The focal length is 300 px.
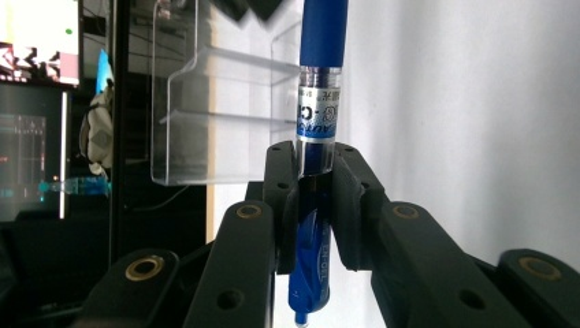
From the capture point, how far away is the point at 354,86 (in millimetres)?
188

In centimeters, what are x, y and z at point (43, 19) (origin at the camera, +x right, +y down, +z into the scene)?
(-105.5, -61.7, 125.8)

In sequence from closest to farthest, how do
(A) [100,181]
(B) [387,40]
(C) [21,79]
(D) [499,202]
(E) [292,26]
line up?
(D) [499,202], (B) [387,40], (E) [292,26], (A) [100,181], (C) [21,79]

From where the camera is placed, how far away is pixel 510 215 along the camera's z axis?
4.56 inches

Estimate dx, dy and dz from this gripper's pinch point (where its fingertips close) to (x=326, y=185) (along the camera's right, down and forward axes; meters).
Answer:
(0.001, 0.005, -0.020)

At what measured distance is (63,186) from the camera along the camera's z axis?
1148 mm

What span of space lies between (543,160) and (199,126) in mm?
172

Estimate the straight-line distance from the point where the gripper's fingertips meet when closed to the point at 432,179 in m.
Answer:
0.068

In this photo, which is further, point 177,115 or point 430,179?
point 177,115

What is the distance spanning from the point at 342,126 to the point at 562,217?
0.120 meters

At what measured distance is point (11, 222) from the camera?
1277mm

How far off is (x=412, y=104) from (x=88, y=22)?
1.721 m

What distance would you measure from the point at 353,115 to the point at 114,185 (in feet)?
3.300

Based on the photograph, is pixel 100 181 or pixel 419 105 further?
pixel 100 181

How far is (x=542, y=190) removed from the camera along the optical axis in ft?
0.353

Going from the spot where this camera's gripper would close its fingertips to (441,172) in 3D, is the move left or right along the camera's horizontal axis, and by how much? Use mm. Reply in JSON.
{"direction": "right", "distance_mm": 62}

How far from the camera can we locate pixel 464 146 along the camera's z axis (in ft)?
0.430

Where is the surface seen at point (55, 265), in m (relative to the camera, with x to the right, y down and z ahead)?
(-1.071, 0.463, 1.341)

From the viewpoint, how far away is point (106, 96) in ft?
3.510

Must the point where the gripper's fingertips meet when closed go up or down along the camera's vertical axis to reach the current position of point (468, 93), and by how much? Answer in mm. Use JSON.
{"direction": "up", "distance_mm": 33}

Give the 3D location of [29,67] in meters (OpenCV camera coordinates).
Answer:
(-1.114, -0.414, 1.259)

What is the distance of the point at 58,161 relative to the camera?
4.436 feet

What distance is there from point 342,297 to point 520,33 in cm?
17.0

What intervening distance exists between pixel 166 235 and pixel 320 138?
175.9cm

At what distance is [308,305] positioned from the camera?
9.4cm

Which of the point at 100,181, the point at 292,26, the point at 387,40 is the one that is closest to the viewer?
the point at 387,40

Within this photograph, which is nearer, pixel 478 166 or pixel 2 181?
pixel 478 166
